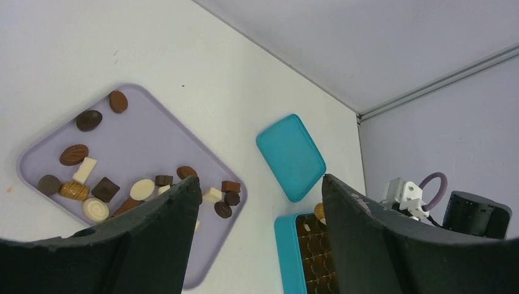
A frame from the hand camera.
the chocolate seen at [105, 190] sideways distance from gripper ... Left 8.4 in
the lavender tray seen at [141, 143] distance (gripper tips) ... 13.6 in
the chocolate seen at [105, 190] ahead of fingertips along the gripper's axis ... 4.1 in
